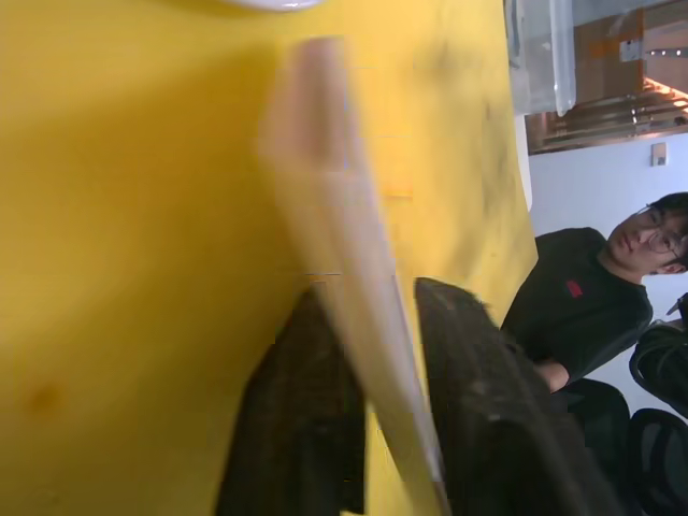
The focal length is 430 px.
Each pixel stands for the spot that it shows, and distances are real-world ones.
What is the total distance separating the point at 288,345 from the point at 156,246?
27mm

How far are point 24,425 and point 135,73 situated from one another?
53mm

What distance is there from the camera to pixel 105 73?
6.3 cm

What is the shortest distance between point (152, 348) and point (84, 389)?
1.1 cm

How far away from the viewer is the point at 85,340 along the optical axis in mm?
63

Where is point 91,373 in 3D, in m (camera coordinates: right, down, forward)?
(-0.037, 0.018, 0.064)

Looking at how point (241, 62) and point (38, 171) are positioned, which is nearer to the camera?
point (38, 171)

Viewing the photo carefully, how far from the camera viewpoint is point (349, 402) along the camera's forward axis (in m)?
0.06

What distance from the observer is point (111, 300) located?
0.214 feet

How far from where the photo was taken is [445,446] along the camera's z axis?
63 millimetres

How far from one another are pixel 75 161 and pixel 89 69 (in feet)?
0.04

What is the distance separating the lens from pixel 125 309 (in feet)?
0.22

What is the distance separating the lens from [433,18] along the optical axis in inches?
7.19

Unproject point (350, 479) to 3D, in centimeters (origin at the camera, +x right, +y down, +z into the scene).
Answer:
(0.2, 3.3, 6.2)

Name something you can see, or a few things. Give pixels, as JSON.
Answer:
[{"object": "person", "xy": [603, 290]}, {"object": "matchbox", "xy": [347, 252]}]

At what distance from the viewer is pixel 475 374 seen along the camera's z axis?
6.2cm
